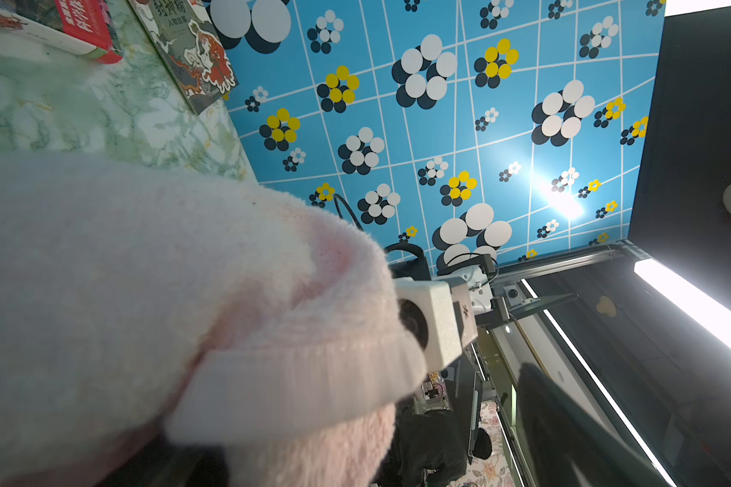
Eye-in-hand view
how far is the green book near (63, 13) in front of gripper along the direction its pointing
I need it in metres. About 0.261 metres
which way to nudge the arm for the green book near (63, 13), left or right Left
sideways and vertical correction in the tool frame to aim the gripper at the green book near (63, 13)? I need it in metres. 0.297 metres left, 0.125 metres up
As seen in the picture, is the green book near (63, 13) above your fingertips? Yes
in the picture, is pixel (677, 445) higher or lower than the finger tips Lower
